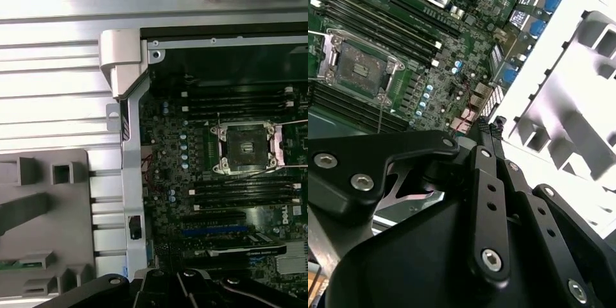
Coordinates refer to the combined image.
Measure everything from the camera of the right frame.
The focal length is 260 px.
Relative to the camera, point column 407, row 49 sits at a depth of 320 millimetres.
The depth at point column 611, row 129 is 382 millimetres.
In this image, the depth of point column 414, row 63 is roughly 330 millimetres.
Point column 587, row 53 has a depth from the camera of 326 millimetres.
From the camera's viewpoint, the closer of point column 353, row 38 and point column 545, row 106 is point column 353, row 38.
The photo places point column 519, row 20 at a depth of 299 millimetres.
